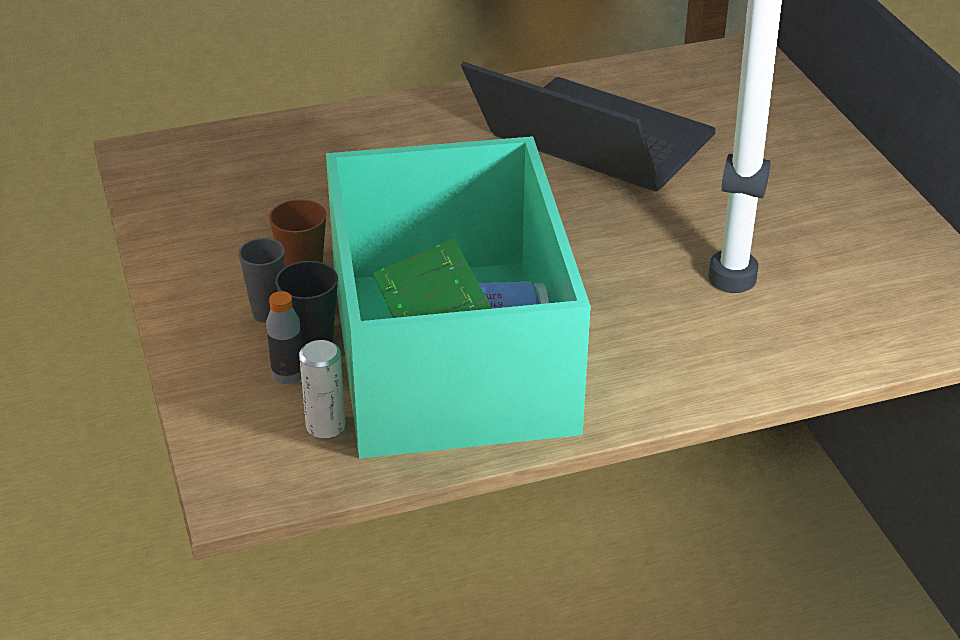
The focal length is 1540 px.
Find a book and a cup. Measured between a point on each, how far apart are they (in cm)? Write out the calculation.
Book: at (431, 283), depth: about 205.6 cm
Cup: at (299, 230), depth: about 233.1 cm
Gap in the image plane: about 22.6 cm
Depth gap = 233.1 - 205.6 = 27.5 cm
Total distance = sqrt(gap in the image plane^2 + depth gap^2) = sqrt(22.6^2 + 27.5^2) = 35.6 cm
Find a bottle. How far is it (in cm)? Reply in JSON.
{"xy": [284, 339], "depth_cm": 208.8}
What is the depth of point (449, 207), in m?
2.27
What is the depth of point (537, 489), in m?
2.94
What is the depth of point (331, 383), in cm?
199.2
